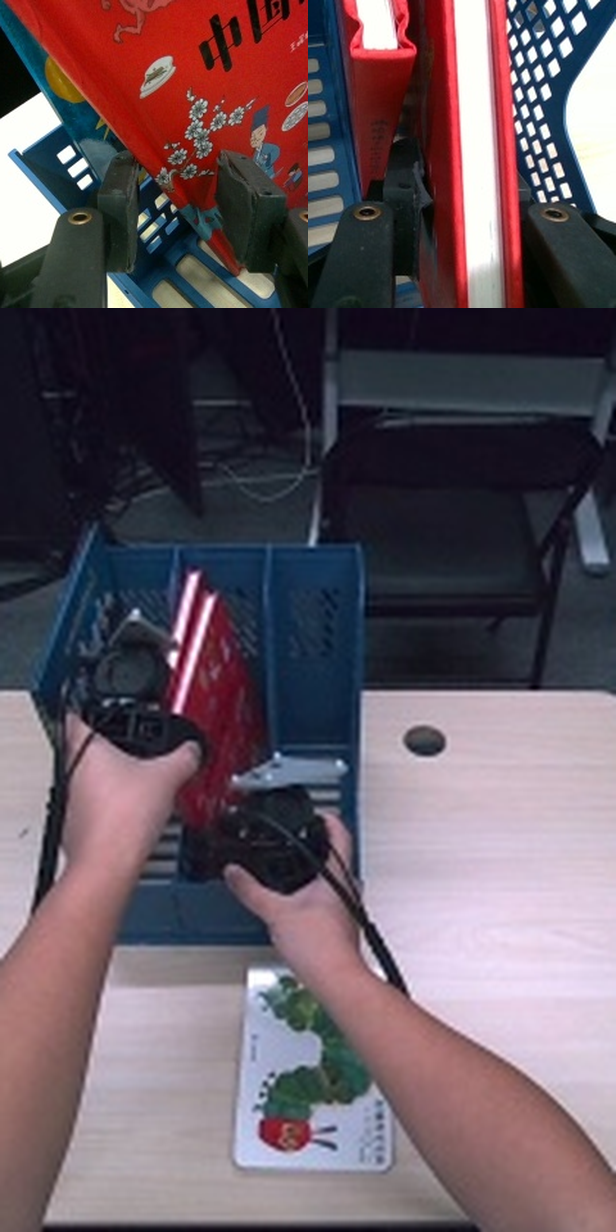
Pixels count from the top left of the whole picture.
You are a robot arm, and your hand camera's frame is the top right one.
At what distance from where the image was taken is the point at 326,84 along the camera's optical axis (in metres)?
0.300

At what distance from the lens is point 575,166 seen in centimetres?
25.8

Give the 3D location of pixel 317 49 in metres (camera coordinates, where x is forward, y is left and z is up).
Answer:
(0.306, 0.148, 0.108)

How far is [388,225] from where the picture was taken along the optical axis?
0.071 meters

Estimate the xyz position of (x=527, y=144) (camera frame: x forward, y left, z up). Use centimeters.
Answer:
(31.1, -6.0, 0.9)

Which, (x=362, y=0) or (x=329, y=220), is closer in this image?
(x=362, y=0)

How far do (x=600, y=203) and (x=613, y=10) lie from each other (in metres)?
0.215

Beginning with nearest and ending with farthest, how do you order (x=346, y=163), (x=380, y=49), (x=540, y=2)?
(x=380, y=49) → (x=540, y=2) → (x=346, y=163)

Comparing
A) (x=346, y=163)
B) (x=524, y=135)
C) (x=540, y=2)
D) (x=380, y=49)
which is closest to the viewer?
(x=380, y=49)

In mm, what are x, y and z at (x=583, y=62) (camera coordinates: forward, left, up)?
(232, -82, 63)

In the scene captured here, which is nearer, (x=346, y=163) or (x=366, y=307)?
(x=366, y=307)

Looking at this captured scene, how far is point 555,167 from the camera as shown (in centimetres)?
28.3

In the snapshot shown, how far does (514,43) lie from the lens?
0.301 meters

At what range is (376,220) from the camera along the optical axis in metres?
0.072

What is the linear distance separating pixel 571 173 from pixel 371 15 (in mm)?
242

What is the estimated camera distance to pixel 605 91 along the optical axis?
1.328 feet

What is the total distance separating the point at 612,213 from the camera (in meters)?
0.359

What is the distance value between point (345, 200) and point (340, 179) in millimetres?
19

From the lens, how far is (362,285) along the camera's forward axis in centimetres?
5.3

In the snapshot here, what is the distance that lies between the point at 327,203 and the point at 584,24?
24.8 centimetres

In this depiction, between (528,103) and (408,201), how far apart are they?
9.20 inches

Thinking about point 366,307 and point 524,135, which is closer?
point 366,307
